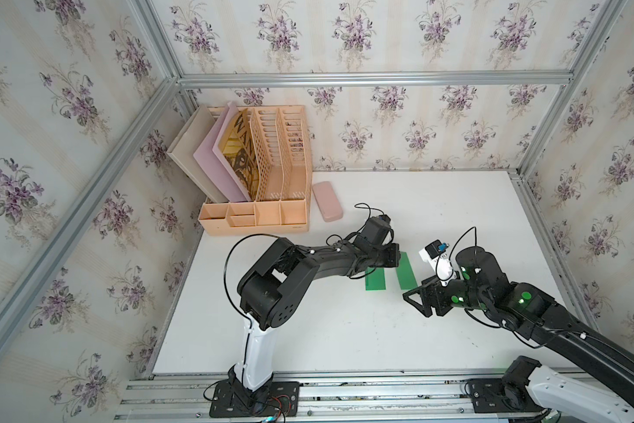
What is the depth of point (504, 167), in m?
1.285
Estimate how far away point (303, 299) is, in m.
0.555
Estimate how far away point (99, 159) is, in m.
0.703
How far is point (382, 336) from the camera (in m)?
0.862
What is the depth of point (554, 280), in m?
0.949
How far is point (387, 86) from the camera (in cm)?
102.9
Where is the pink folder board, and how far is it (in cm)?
(209, 150), 86.9 cm
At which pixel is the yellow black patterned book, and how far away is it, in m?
(237, 146), 1.000 m
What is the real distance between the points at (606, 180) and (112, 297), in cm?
130.2
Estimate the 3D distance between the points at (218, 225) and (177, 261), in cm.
16.3
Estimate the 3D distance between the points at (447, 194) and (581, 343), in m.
0.717
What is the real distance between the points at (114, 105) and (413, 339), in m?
0.936
